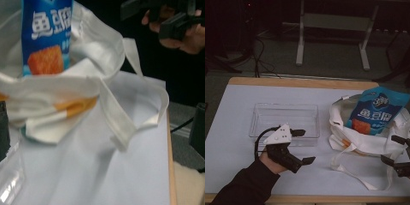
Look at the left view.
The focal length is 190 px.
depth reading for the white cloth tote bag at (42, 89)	25 cm.
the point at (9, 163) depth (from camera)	24 cm.
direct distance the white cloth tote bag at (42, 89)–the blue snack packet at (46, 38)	10 cm.
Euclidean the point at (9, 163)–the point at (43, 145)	5 cm.
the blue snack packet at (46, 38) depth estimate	30 cm.
